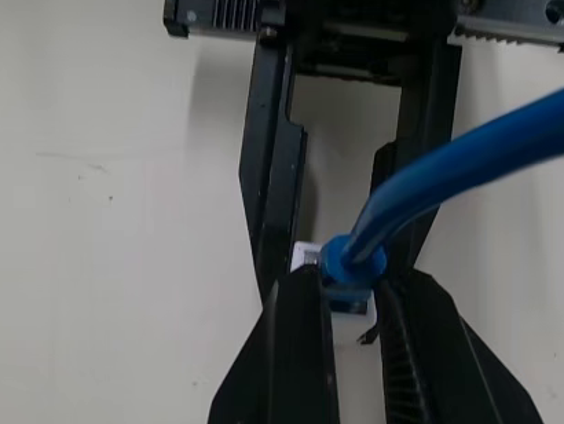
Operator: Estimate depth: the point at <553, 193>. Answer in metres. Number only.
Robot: 0.173
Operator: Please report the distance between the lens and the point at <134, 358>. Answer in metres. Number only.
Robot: 0.149
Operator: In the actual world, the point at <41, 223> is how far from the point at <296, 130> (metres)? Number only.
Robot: 0.085
